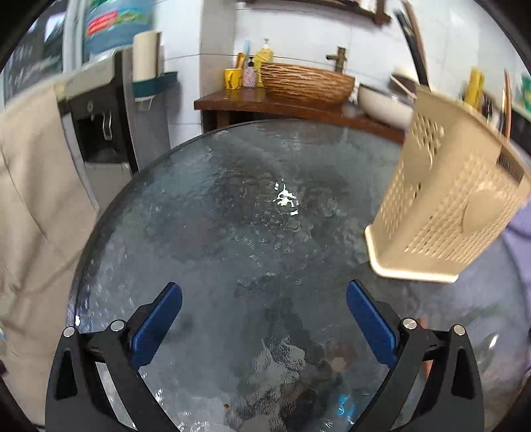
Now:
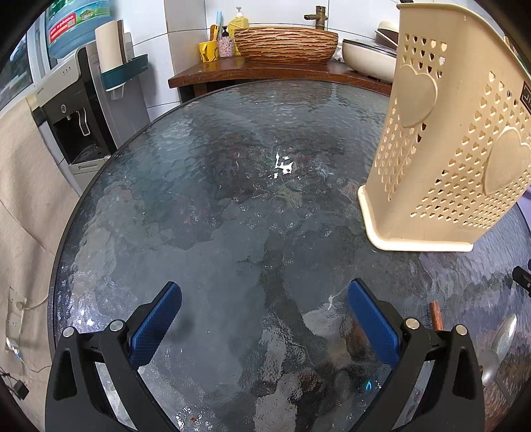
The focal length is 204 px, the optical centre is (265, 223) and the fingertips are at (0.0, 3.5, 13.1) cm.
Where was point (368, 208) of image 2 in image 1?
[372, 242]
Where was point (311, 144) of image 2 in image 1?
[321, 181]
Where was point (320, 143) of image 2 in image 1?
[329, 181]
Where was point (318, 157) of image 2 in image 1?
[326, 193]
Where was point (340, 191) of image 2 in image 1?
[345, 227]
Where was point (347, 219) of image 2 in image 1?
[353, 250]
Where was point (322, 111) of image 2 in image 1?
[333, 152]
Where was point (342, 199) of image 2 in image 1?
[347, 234]
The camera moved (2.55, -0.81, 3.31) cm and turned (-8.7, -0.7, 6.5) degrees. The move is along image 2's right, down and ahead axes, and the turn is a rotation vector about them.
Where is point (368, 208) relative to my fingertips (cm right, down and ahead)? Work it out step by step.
Match in image 1: (372, 242)
Lens distortion: too large to triangulate
Estimated depth ≈ 14.1 cm
Right of the camera ≈ 7.8 cm
Down from the camera ≈ -1.1 cm
Offset = (right, down, depth) − fingertips = (7.8, -1.1, 14.1) − (0.0, 3.5, 13.1) = (7.8, -4.6, 1.0) cm
Would closing now pinch that exact spot? no
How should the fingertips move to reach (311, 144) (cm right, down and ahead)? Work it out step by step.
Match in image 1: (321, 181)
Lens distortion: small
Corrected for the turn = (321, 181) rotated by (8.7, 0.7, -6.5) degrees = (319, 141)
Shift in x = 319 − 311 = 8 px, too small to triangulate
Estimated depth ≈ 20.6 cm
Right of the camera ≈ 5.0 cm
Down from the camera ≈ -8.6 cm
Offset = (right, down, depth) − fingertips = (5.0, -8.6, 20.6) − (0.0, 3.5, 13.1) = (5.0, -12.1, 7.5) cm
Would closing now pinch that exact spot? no
